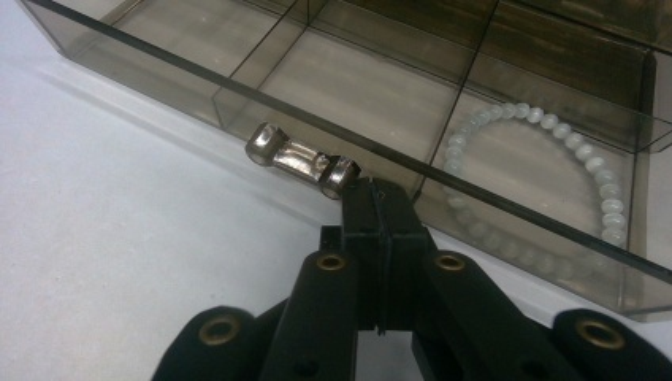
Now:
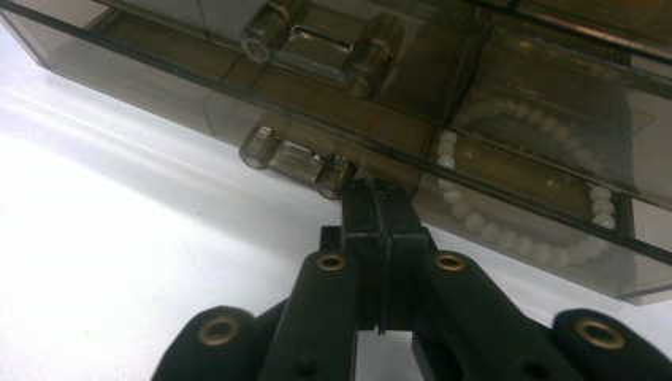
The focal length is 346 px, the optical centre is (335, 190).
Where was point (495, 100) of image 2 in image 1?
on the gripper
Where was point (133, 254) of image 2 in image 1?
hidden
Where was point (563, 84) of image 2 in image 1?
on the gripper
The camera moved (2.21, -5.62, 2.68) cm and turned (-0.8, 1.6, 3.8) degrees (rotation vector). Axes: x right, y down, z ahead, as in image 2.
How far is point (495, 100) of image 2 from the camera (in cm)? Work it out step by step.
In image 1: it moves with the camera, so can't triangulate
Depth by eye ≈ 6.8 cm
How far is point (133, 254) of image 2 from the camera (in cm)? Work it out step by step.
In image 1: hidden, so can't triangulate
Depth by eye ≈ 10.8 cm
